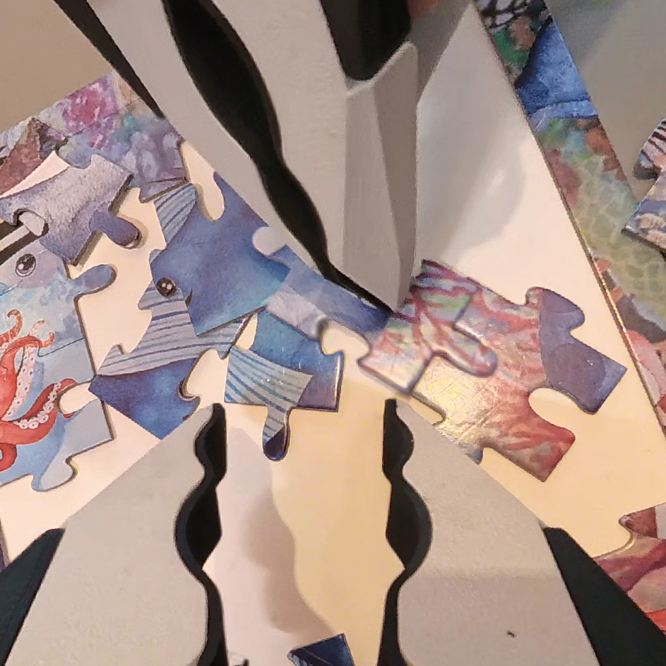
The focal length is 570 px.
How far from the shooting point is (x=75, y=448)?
170 millimetres

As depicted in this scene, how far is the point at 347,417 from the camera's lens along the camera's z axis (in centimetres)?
15.6

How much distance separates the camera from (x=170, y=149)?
19.5 centimetres

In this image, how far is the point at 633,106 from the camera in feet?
0.547

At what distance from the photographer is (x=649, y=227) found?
6.08 inches

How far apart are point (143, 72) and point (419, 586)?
117 mm

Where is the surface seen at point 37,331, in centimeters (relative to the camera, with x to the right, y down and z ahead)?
(-9.6, 0.2, 18.6)

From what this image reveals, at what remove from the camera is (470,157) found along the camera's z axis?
6.77 inches

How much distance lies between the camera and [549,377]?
149 millimetres

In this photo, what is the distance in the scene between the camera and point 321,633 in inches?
5.43

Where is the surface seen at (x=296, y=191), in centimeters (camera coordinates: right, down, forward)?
(-0.9, -2.9, 13.8)

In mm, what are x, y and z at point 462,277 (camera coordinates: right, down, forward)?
(34, -12, 162)

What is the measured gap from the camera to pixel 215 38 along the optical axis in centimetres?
12.6
